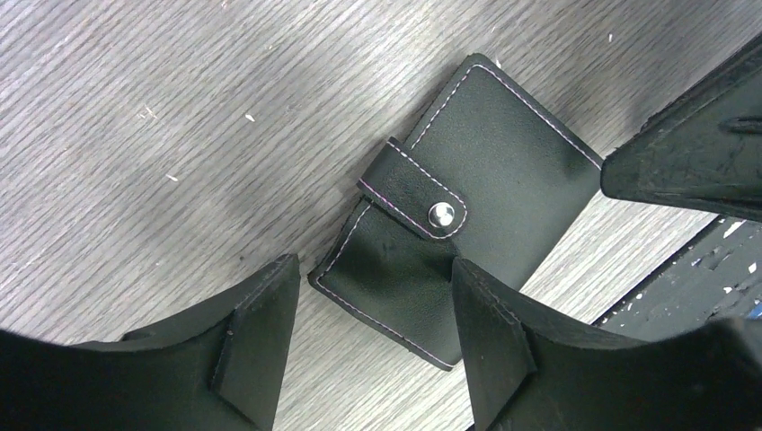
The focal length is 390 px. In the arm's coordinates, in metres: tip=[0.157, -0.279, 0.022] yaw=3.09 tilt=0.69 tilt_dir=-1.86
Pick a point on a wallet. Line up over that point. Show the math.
Wallet: pixel (480, 189)
Going straight down, the gripper lands at: (372, 264)
Gap right in the image ≈ 0.040 m
Gap up in the image ≈ 0.029 m
Image right, in the arm's axes = (cos(yaw), sin(yaw)) = (cos(3.09), sin(3.09)) = (-0.999, 0.052)
Image up, in the arm's axes = (-sin(yaw), cos(yaw)) = (-0.052, -0.999)
Move = gap right × image right + gap up × image up = 0.040 × (-0.999, 0.052) + 0.029 × (-0.052, -0.999) = (-0.041, -0.027) m
Target = tip + move = (0.157, -0.279) + (-0.041, -0.027) = (0.116, -0.306) m
Distance to move = √((-0.041)² + (-0.027)²) = 0.049 m
Lined up to begin with (within 0.02 m)? 0.049 ≥ 0.02, so no
